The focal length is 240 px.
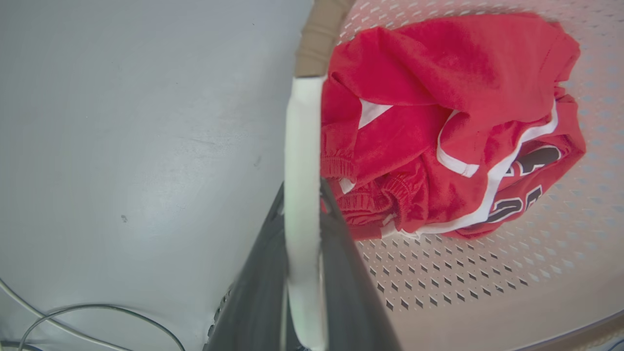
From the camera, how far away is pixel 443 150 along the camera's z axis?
0.185 m

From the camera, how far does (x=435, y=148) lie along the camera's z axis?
19.3 centimetres

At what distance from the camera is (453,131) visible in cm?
17.8

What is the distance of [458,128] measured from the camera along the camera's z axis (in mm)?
176

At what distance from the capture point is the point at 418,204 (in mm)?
204

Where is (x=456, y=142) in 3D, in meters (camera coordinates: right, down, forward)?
(0.113, -0.020, 0.183)

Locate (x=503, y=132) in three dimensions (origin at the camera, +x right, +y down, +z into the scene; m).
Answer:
(0.164, -0.030, 0.198)

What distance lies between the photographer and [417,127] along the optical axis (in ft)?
0.609

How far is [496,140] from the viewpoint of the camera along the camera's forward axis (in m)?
0.201

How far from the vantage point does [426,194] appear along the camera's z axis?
0.203 metres

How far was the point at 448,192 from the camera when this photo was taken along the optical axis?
20.1 centimetres
